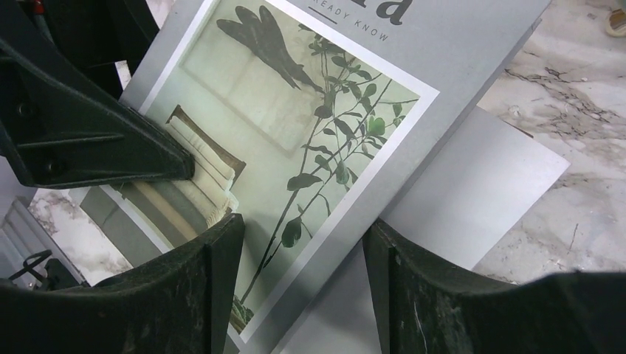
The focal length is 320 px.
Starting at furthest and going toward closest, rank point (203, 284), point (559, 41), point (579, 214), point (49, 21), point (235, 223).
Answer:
point (559, 41) → point (579, 214) → point (49, 21) → point (235, 223) → point (203, 284)

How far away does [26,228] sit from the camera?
587mm

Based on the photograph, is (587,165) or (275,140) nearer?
(275,140)

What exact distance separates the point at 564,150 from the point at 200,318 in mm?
323

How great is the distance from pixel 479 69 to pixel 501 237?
7.5cm

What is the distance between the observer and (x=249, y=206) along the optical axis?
15.0cm

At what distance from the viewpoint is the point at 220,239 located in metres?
0.11

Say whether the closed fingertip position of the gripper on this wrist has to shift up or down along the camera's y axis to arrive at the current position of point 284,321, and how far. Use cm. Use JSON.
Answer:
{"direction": "down", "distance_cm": 4.4}

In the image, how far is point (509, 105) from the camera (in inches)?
12.03

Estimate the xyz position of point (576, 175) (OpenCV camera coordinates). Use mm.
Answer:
(225, -3, 273)

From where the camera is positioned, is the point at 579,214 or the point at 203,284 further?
the point at 579,214

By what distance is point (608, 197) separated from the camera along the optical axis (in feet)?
0.86

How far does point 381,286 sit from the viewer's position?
110mm

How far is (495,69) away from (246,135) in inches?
4.20

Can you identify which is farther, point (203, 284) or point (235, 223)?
point (235, 223)

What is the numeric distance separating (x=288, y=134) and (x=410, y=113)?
0.05 m

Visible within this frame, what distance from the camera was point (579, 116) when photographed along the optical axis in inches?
11.07

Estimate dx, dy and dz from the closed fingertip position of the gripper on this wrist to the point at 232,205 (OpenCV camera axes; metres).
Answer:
(-0.033, -0.006, 0.004)

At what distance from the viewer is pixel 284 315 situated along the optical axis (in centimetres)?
13.9

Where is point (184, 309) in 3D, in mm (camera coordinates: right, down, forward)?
(-33, 33, 80)

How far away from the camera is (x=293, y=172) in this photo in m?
0.14

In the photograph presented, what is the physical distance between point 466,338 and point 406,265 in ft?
0.10

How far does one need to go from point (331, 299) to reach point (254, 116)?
10.2 centimetres

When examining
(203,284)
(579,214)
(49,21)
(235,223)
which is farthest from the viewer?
(579,214)

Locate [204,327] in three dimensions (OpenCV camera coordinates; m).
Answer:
(-0.033, 0.044, 0.093)

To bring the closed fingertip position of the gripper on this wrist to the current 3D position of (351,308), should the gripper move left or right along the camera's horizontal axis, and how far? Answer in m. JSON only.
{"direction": "right", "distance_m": 0.025}

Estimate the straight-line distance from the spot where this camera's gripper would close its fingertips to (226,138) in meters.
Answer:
0.05
